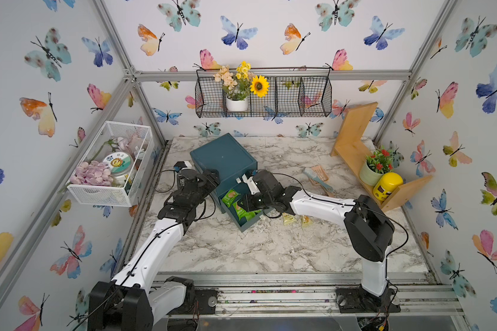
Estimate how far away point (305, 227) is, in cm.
92.3
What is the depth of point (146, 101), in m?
1.050
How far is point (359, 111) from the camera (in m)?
0.954
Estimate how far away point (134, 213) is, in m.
1.011
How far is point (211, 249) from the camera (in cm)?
86.8
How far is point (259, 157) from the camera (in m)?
1.157
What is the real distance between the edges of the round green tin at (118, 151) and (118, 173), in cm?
7.5
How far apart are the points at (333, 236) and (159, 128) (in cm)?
99.2
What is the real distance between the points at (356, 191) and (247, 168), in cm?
54.3
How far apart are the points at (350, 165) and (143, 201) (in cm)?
98.4
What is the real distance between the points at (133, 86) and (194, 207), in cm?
66.6
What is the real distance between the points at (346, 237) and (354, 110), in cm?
52.3
